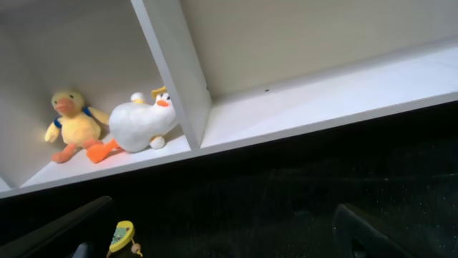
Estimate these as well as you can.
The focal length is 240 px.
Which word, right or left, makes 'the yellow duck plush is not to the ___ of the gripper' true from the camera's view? right
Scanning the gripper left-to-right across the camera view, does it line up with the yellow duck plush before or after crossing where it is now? before
